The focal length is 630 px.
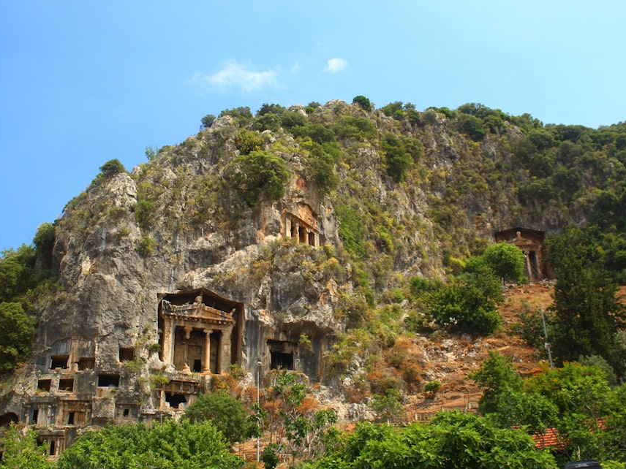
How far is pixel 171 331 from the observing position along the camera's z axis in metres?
43.2

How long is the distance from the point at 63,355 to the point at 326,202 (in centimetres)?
2538

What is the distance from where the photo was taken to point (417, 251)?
61887 millimetres

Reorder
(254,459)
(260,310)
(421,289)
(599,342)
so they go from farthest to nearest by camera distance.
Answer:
(421,289)
(260,310)
(599,342)
(254,459)

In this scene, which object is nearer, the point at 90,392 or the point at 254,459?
the point at 254,459

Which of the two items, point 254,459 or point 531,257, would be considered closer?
point 254,459

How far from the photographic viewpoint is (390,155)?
69.5 m

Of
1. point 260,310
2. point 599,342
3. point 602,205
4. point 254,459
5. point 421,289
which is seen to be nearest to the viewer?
point 254,459

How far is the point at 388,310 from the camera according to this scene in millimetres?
51639

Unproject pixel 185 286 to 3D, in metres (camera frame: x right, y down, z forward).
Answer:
(-8.97, 3.67, 44.09)

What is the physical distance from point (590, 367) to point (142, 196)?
108 feet

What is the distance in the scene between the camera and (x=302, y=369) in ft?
145

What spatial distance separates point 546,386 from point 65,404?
90.3 feet

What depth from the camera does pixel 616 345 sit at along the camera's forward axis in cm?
3767

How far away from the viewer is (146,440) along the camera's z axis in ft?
78.4

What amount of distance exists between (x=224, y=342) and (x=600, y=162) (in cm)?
5567

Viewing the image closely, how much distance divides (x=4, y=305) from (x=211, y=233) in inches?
583

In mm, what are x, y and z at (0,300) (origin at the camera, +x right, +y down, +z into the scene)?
(-22553, 4773, 45051)

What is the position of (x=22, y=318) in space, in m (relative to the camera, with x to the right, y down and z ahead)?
(-18.97, 5.46, 40.76)

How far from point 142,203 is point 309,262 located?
43.3 ft

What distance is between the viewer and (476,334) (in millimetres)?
48327

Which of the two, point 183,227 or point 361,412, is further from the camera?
point 183,227

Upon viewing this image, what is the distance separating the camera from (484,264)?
205ft
